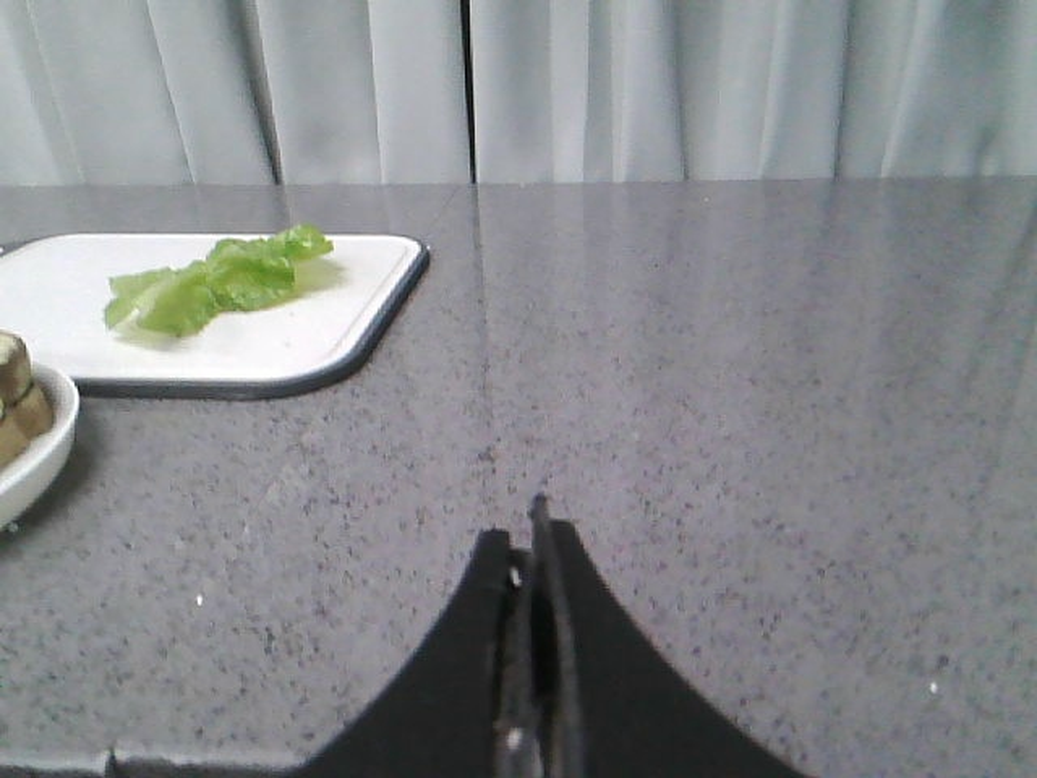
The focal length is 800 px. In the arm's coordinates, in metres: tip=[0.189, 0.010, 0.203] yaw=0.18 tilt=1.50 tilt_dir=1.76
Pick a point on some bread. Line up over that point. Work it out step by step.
Bread: at (26, 414)
Going straight down, the gripper lands: below the picture
Offset right in the picture ≈ -0.214 m
Offset up in the picture ≈ 0.207 m
Picture right, in the arm's axes = (cos(yaw), sin(yaw)) = (cos(0.18), sin(0.18)) = (0.984, 0.179)
Picture up, in the arm's axes = (-sin(yaw), cos(yaw)) = (-0.179, 0.984)
Move = offset right × picture right + offset up × picture up = -0.214 × (0.984, 0.179) + 0.207 × (-0.179, 0.984) = (-0.248, 0.165) m
Target = tip + move = (0.189, 0.010) + (-0.248, 0.165) = (-0.059, 0.175) m
Length of the move = √((-0.248)² + 0.165²) = 0.298 m
Lined up before moving (within 0.02 m)? 0.298 ≥ 0.02, so no
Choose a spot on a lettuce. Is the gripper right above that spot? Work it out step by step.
Lettuce: at (247, 274)
Going straight down, the gripper lands: below the picture
Offset right in the picture ≈ -0.171 m
Offset up in the picture ≈ 0.369 m
Picture right, in the arm's axes = (cos(yaw), sin(yaw)) = (cos(0.18), sin(0.18)) = (0.984, 0.179)
Picture up, in the arm's axes = (-sin(yaw), cos(yaw)) = (-0.179, 0.984)
Move = offset right × picture right + offset up × picture up = -0.171 × (0.984, 0.179) + 0.369 × (-0.179, 0.984) = (-0.234, 0.332) m
Target = tip + move = (0.189, 0.010) + (-0.234, 0.332) = (-0.045, 0.342) m
Length of the move = √((-0.234)² + 0.332²) = 0.406 m
Lined up (within 0.02 m)? 0.406 ≥ 0.02, so no
